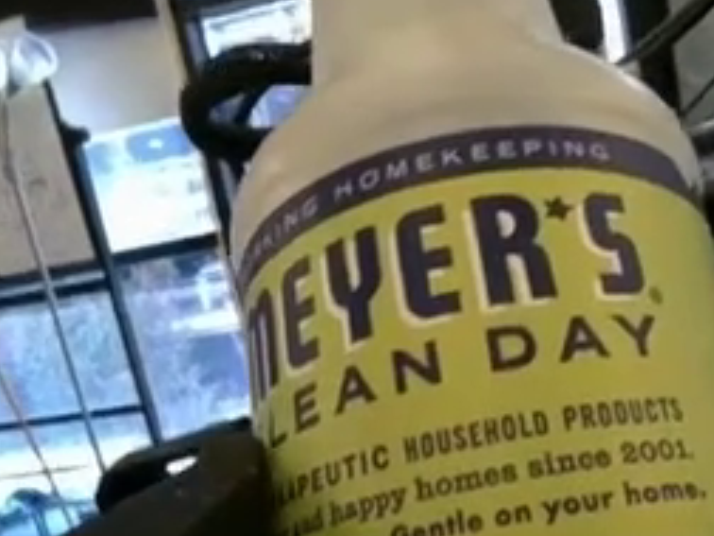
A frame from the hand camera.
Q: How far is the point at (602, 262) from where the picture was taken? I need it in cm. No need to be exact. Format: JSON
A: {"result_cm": 9}
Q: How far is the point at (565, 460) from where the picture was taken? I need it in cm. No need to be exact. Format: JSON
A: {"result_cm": 8}
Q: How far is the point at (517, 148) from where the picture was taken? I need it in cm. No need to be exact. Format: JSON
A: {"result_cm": 9}
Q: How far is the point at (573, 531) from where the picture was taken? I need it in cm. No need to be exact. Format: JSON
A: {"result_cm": 8}
